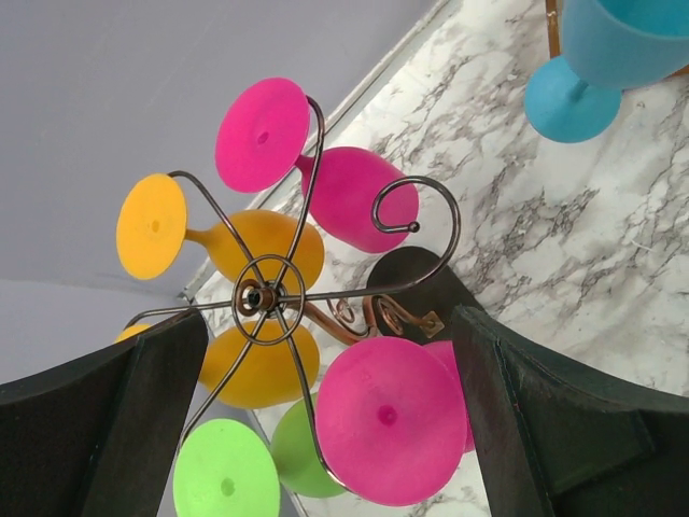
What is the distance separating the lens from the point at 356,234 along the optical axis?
1.141 feet

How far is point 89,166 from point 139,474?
52.6 centimetres

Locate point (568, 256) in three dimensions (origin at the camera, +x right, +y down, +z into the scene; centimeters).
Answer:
(24.8, -0.8, 47.3)

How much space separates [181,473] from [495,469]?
8.07 inches

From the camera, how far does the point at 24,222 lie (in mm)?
521

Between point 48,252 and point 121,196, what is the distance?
125 millimetres

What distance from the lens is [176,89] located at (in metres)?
0.510

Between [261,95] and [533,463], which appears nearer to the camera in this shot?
[533,463]

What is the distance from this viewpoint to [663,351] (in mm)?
417

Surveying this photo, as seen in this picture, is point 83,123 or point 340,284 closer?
point 83,123

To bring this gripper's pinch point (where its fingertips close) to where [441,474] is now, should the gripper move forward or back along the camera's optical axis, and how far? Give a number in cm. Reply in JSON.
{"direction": "forward", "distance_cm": 3.2}

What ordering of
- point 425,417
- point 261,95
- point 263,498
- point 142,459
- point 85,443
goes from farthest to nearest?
point 261,95
point 263,498
point 425,417
point 142,459
point 85,443

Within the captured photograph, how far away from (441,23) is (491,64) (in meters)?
0.111

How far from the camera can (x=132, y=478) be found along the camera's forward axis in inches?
3.83

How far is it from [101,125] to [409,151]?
38.9cm

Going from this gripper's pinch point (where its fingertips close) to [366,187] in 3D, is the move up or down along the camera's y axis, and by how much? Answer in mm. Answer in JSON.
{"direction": "up", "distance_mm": 77}

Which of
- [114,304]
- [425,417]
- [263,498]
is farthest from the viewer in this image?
[114,304]

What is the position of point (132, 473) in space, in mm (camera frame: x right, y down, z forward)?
(-50, 49, 97)

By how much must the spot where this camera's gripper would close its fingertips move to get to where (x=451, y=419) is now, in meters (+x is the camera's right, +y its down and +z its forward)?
(0.052, 0.049, 0.035)

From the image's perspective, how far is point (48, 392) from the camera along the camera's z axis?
0.243ft

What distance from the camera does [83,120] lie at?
1.558 feet

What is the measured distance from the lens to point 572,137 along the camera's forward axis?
1.154 ft

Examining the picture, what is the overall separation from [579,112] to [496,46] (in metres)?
0.276

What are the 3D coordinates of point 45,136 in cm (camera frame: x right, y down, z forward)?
(-33.7, -14.2, 46.5)

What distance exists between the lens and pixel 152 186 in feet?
0.976

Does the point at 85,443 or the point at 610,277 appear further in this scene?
the point at 610,277

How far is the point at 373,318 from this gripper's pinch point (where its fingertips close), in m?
0.222
